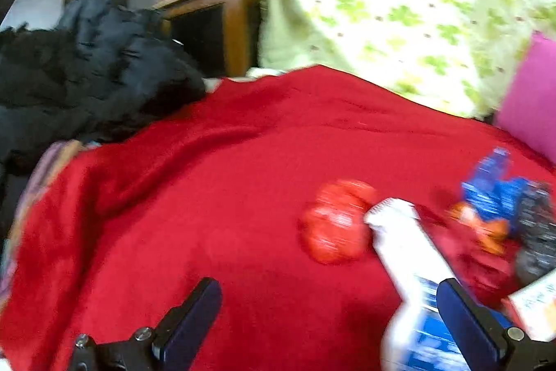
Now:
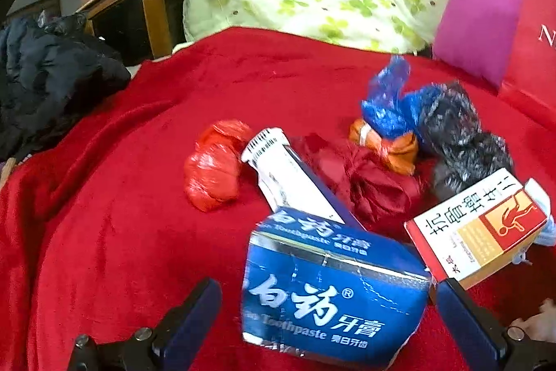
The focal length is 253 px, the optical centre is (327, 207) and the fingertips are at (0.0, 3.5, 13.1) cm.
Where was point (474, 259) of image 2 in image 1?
[550, 330]
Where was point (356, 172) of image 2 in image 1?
[469, 253]
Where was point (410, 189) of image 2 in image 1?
[504, 270]
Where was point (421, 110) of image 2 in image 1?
[515, 202]
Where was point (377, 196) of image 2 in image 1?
[479, 273]
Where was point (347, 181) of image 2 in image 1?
[461, 259]
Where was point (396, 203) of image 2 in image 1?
[493, 280]
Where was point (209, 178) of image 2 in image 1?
[342, 237]
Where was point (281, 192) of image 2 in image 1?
[407, 260]
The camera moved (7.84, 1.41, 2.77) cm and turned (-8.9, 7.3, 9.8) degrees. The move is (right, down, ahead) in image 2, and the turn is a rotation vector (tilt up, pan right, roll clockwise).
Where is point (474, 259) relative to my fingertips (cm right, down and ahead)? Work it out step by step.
Match in image 1: (550, 330)
Lens distortion: too large to triangulate
Estimated depth ≈ 11.2 cm
Right of the camera ≈ 7.5 cm
Down from the camera ≈ 2.7 cm
From the fingertips = (right, down, depth) − fingertips = (7.5, 2.7, 11.2) − (0.0, 3.5, 13.1) = (7.5, -0.8, -1.9) cm
Between the fingers? no
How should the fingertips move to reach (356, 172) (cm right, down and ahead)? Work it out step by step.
Match in image 1: (469, 253)
Lens distortion: too large to triangulate
Estimated depth ≈ 18.6 cm
Right of the camera = (x − centre x) × depth ÷ focal length = (356 − 327) × 18.6 ÷ 253 = 2.1 cm
Down from the camera = (y − centre y) × depth ÷ focal length = (172 − 207) × 18.6 ÷ 253 = -2.6 cm
From the fingertips = (right, down, depth) − fingertips = (2.1, -2.6, 18.6) − (0.0, 3.5, 13.1) = (2.1, -6.1, 5.5) cm
Between the fingers? no
